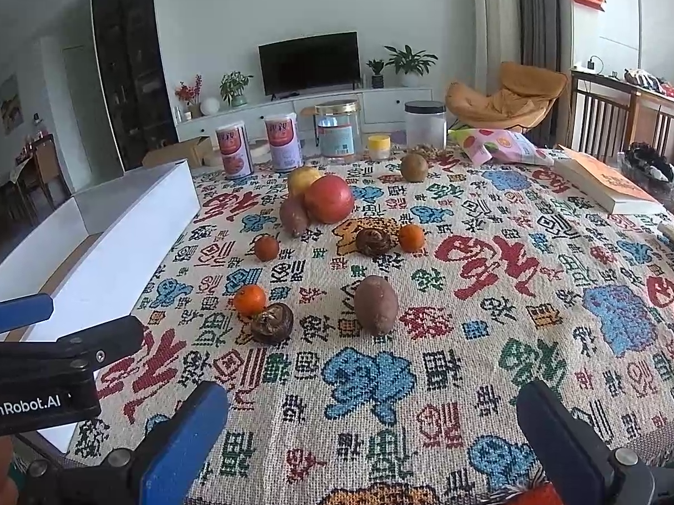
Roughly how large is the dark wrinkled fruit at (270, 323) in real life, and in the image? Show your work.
Actual span ≈ 3.9 cm
Edges: (250, 323), (293, 323)
Span in pixels = 293 - 250 = 43 px
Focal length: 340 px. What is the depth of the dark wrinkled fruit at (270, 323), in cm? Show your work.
Distance = focal length * actual span / span in pixels = 340 * 3.9 / 43 = 30.8 cm
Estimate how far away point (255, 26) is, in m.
2.242
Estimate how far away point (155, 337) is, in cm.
31.6
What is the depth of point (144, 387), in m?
0.263
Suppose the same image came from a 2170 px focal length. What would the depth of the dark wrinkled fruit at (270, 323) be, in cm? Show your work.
Distance = focal length * actual span / span in pixels = 2170 * 3.9 / 43 = 196.8 cm
